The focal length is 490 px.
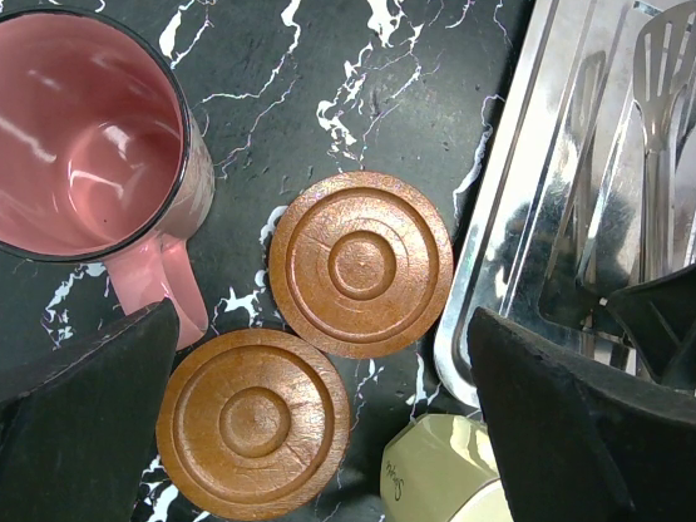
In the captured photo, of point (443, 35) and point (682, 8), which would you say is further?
point (682, 8)

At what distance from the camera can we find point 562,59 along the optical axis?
0.320 m

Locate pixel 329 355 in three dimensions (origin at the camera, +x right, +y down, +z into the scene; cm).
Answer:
(-1.1, 5.6, 29.5)

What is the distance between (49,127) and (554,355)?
22.8cm

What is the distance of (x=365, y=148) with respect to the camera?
0.298 meters

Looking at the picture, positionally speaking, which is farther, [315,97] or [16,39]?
[315,97]

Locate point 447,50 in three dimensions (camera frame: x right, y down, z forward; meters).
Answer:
(0.062, -0.131, 0.307)

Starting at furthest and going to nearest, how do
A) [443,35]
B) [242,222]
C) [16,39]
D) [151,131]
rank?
[443,35], [242,222], [151,131], [16,39]

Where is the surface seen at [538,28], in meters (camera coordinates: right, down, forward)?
(0.121, -0.148, 0.313)

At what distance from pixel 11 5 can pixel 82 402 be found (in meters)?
0.276

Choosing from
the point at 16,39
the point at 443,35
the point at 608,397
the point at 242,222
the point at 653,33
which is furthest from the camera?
the point at 653,33

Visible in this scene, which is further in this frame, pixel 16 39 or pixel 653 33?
pixel 653 33

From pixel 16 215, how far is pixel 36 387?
13.4 cm

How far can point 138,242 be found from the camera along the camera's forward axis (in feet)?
0.541

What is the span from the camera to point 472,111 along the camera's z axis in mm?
311

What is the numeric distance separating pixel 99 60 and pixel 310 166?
0.433 ft

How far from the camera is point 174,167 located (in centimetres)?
26.9

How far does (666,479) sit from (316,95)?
0.874 feet

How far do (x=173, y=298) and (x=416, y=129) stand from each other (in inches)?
7.52

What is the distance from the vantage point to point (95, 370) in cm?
9.5

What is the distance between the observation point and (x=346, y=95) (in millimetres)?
295

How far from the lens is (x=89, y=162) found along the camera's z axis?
0.849 feet

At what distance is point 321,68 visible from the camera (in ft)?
0.959
